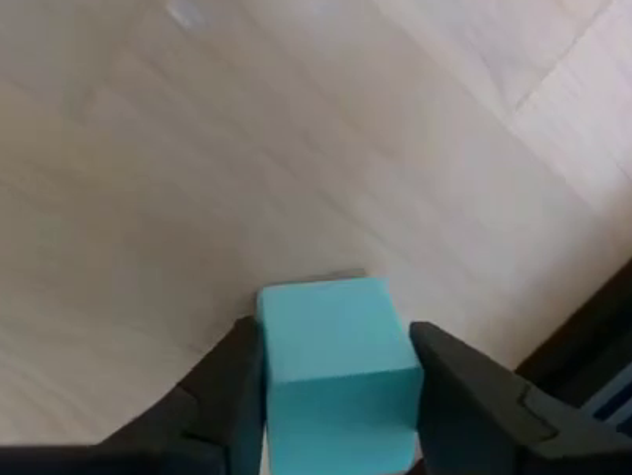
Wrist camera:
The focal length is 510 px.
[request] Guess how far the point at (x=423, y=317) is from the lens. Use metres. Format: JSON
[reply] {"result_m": 0.128}
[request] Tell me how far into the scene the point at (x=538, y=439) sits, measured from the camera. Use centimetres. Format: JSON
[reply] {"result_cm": 6.1}
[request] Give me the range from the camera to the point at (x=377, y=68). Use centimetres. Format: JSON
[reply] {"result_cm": 9.6}
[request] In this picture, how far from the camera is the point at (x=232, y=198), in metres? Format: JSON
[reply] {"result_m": 0.101}
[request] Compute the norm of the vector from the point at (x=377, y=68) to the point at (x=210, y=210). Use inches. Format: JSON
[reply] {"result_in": 1.6}
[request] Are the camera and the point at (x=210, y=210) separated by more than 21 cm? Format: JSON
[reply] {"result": false}
